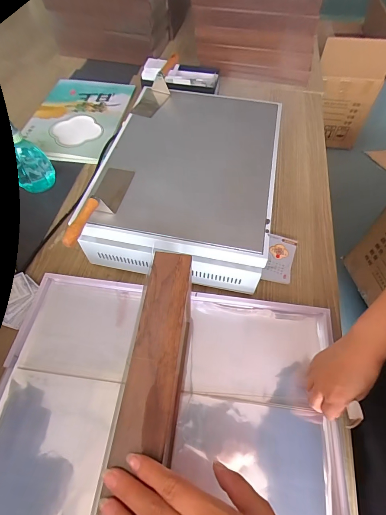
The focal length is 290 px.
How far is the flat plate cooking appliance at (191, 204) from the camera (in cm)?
60.2
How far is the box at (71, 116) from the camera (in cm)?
78.9
